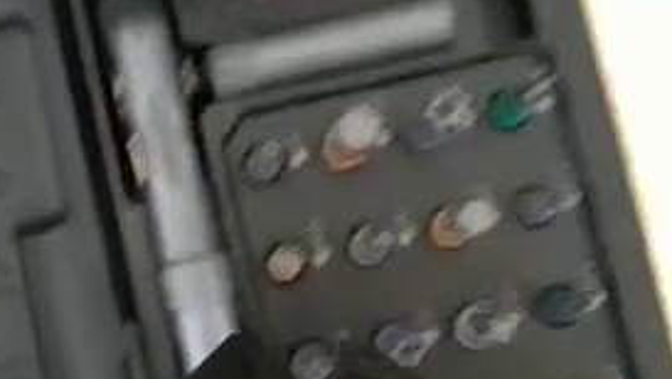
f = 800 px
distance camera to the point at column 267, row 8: 14 centimetres
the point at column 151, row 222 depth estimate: 13 centimetres
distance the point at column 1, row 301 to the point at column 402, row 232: 7 centimetres
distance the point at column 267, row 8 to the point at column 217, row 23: 1 centimetre
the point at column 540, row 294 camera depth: 15 centimetres
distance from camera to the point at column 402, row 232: 14 centimetres
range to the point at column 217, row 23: 14 centimetres
